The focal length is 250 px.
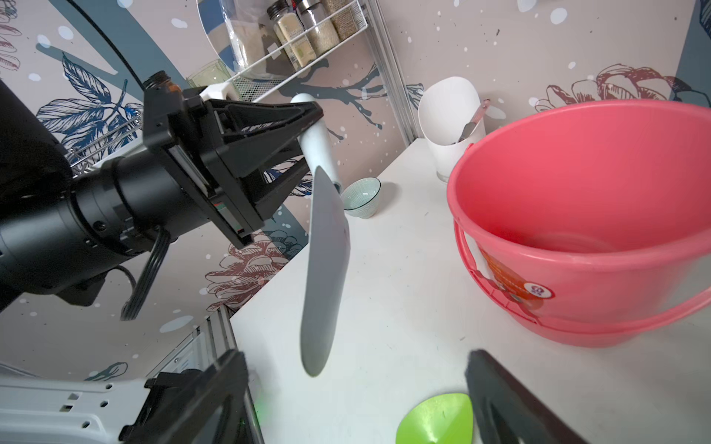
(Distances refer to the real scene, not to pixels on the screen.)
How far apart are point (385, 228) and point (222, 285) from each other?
0.43 m

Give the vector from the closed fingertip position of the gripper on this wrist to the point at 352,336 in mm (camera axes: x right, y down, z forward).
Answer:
(-7, 130, 318)

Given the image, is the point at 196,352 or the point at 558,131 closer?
the point at 558,131

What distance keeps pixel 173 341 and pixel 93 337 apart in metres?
0.14

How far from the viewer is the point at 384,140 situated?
0.81 meters

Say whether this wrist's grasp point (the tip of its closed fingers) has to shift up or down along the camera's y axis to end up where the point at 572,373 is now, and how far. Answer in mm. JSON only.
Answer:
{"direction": "down", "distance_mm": 103}

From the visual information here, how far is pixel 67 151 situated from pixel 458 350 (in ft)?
2.24

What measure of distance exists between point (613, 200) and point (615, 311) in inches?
6.26

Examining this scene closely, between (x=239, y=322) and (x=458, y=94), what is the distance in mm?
659

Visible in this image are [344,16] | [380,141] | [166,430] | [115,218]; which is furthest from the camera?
[380,141]

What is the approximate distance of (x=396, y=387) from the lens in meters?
0.33

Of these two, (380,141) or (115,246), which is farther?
(380,141)

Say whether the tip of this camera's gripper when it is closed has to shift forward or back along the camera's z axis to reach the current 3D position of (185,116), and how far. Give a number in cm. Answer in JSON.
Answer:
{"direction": "forward", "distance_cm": 4.9}

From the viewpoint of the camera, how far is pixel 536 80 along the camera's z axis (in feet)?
1.67

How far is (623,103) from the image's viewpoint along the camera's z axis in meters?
0.25

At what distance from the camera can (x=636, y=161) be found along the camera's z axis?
25.9 centimetres

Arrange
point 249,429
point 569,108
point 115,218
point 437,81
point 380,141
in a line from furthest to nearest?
point 380,141 → point 437,81 → point 249,429 → point 569,108 → point 115,218

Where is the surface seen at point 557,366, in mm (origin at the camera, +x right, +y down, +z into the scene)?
(222, 152, 275)

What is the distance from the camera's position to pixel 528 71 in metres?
0.51

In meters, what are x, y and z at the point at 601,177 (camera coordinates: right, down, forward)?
(0.286, -0.046, 0.291)

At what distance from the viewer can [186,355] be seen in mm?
565

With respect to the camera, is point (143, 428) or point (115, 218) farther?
point (115, 218)

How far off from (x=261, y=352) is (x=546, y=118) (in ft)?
1.86

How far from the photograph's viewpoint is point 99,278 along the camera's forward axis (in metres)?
0.17

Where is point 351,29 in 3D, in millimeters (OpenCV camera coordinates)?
(-11, -393, 551)

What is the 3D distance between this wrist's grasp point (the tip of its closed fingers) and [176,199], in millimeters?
141

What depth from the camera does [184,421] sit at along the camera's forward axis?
0.07 meters
